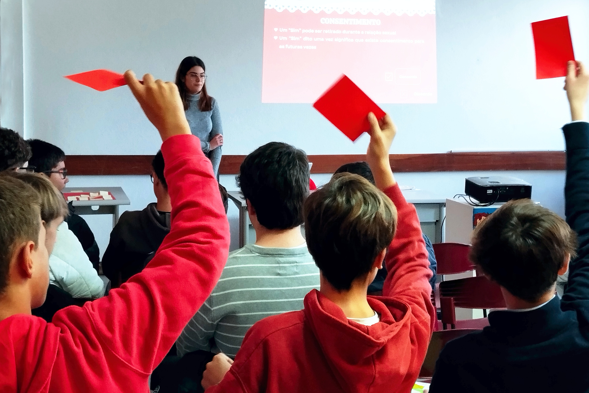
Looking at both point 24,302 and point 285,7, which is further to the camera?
point 285,7

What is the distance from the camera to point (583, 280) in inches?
41.0

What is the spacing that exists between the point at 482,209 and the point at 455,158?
161 centimetres

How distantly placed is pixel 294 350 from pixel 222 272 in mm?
377

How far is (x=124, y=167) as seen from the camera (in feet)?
14.5

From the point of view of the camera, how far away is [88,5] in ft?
13.7

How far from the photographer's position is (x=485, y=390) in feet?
3.06

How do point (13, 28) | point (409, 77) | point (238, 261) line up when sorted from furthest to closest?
point (409, 77), point (13, 28), point (238, 261)

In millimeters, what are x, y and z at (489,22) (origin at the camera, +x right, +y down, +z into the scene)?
(1745, -1549, 4918)

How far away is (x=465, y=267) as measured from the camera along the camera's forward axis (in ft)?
7.89

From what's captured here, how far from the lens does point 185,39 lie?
4.38 m

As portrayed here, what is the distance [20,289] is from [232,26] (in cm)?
400

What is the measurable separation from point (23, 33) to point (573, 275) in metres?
4.16

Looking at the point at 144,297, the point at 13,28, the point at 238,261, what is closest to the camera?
the point at 144,297

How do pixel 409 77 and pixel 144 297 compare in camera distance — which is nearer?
pixel 144 297

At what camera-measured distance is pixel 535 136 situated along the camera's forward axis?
5109 mm

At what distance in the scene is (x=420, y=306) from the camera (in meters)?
1.00

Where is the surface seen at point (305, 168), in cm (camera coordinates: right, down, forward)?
(3, -7, 142)

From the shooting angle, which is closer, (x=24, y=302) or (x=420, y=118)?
(x=24, y=302)

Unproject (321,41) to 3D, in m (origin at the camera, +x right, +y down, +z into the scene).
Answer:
(0.23, -1.29, 4.58)

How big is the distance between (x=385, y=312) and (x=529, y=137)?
468 cm

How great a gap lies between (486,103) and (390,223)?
4.43m

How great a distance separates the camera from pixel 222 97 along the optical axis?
453cm
